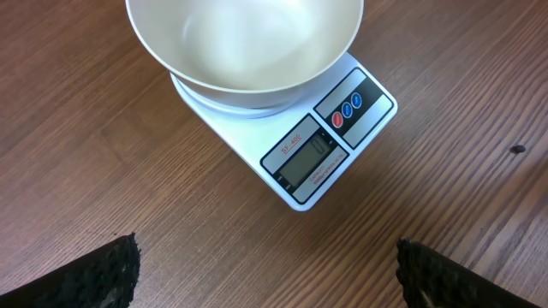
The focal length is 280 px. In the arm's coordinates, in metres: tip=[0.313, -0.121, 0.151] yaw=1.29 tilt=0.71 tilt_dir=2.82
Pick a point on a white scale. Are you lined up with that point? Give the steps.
White scale: pixel (300, 140)
Going straight down, the gripper lands at: (266, 236)
Offset right in the image ~ 0.029 m
Offset up in the image ~ 0.086 m
Image right, in the arm's axes = (cos(yaw), sin(yaw)) = (cos(1.29), sin(1.29)) = (0.277, 0.961)
Image up, in the arm's axes = (-sin(yaw), cos(yaw)) = (-0.961, 0.277)
Move = offset right * image right + offset up * image up = 0.029 * (0.277, 0.961) + 0.086 * (-0.961, 0.277) = (-0.075, 0.052) m
Target = tip + move = (0.313, -0.121) + (-0.075, 0.052) = (0.238, -0.069) m
Distance to move = sqrt((-0.075)**2 + 0.052**2) = 0.091 m
Lined up (within 0.02 m)? 0.091 >= 0.02, so no
